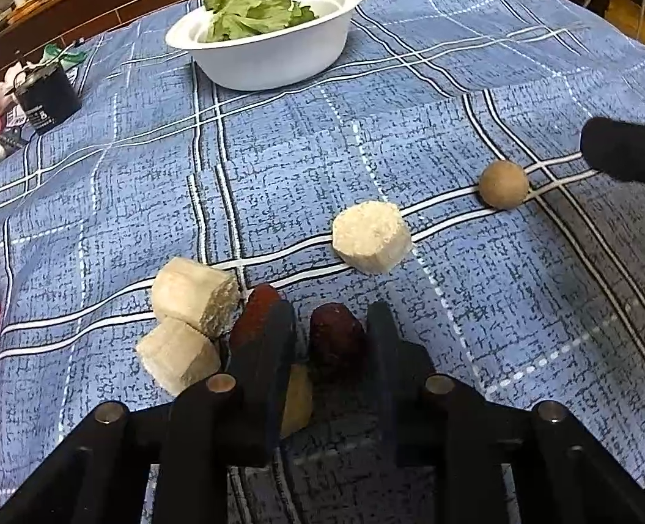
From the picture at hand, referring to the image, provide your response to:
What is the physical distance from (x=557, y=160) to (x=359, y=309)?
0.134 m

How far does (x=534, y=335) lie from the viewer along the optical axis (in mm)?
121

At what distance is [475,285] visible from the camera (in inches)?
5.39

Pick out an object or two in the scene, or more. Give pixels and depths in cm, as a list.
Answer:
- pale cut chunks [193, 298]: 12.4 cm
- blue plaid cloth [471, 120]: 19.0 cm
- dark red date [337, 350]: 11.4 cm
- small round brown fruit [503, 184]: 14.5 cm

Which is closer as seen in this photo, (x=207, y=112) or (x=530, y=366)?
(x=530, y=366)

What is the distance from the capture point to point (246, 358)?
93 millimetres

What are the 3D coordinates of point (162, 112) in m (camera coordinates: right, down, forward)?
(-0.118, -0.107, 0.244)

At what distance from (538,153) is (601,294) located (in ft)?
0.284

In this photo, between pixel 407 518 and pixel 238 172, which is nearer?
pixel 407 518

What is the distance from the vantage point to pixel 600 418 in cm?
9.7

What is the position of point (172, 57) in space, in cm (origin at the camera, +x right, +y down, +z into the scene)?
(-14.7, -19.2, 30.3)

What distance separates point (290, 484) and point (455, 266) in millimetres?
101

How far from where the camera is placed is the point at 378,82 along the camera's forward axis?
0.228 meters

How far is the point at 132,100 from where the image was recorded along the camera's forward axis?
0.861 ft

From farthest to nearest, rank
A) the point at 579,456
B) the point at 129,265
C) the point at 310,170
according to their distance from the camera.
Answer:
the point at 310,170 > the point at 129,265 > the point at 579,456

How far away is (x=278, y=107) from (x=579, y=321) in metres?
0.204

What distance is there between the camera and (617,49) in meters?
0.222

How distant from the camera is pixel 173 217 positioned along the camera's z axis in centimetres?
17.7
